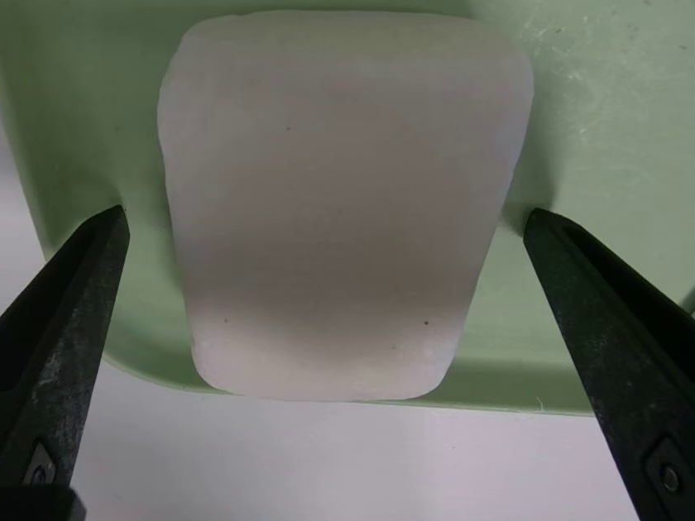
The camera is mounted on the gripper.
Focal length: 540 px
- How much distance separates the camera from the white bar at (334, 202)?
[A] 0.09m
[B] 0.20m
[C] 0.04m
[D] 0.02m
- A
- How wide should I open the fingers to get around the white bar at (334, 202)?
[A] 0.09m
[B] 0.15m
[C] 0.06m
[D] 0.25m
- C
